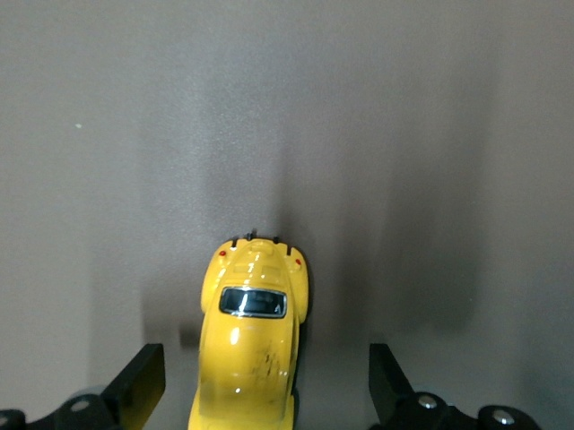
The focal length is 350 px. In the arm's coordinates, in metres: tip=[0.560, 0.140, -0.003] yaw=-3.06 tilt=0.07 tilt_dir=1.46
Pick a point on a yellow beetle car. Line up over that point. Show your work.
Yellow beetle car: pixel (249, 344)
Where the gripper would land: (267, 350)
Error right in the image ≈ -0.004 m
Error up in the image ≈ 0.019 m
Image right, in the arm's axes = (cos(yaw), sin(yaw)) = (cos(-3.06), sin(-3.06)) = (-0.997, -0.082)
Image up, in the arm's axes = (-sin(yaw), cos(yaw)) = (0.082, -0.997)
Move = error right · image right + error up · image up = -0.004 · (-0.997, -0.082) + 0.019 · (0.082, -0.997) = (0.006, -0.019) m
Goal = tip + move = (0.560, 0.140) + (0.006, -0.019) = (0.566, 0.121) m
Length of the move = √(0.006² + (-0.019)²) = 0.01992 m
Lined up before moving (within 0.02 m)? 0.01992 < 0.02, so yes
